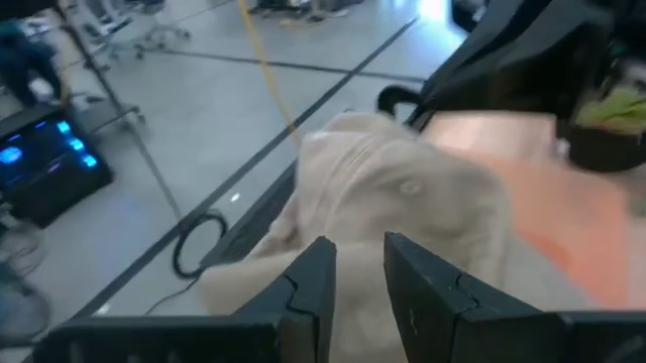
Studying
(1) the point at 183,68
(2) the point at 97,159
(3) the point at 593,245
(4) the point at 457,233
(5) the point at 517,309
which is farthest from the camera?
(1) the point at 183,68

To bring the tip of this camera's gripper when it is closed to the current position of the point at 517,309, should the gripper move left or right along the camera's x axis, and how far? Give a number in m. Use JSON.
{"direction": "right", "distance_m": 0.024}

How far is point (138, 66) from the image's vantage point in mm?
3536

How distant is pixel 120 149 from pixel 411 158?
258.9 cm

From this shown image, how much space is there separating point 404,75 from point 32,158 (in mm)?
2387

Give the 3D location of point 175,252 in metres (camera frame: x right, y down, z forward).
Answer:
(-0.683, 0.308, 1.476)

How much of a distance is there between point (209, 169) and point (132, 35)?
2.90 m

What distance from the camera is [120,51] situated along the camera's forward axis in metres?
3.70

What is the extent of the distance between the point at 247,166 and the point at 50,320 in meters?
1.10

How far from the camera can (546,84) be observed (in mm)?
165

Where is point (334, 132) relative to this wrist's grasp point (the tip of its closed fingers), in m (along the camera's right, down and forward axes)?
(-0.005, -0.049, 0.077)

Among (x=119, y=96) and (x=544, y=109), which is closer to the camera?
(x=544, y=109)

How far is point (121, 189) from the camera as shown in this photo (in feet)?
6.32

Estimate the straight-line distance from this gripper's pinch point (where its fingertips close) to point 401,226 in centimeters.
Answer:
5.5

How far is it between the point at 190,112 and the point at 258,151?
91.5 centimetres

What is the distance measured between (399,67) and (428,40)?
1.837 ft

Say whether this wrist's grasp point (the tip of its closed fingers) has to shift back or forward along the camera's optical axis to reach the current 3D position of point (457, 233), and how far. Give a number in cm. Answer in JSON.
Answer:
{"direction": "forward", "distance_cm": 4.5}

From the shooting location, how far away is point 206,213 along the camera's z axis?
1.65 meters

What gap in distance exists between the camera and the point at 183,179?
6.239ft

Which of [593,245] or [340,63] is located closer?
[593,245]

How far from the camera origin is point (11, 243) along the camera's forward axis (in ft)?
5.63

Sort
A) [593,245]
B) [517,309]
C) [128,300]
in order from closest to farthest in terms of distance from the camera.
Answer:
[517,309]
[593,245]
[128,300]

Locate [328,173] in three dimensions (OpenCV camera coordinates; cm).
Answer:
(0.1, -0.6, 17.3)

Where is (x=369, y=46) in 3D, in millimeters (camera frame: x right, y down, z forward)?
(407, -1272, 3001)

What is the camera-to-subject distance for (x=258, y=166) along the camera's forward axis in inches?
74.36

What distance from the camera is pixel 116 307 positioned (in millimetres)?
1323

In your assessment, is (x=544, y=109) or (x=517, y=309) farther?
(x=544, y=109)
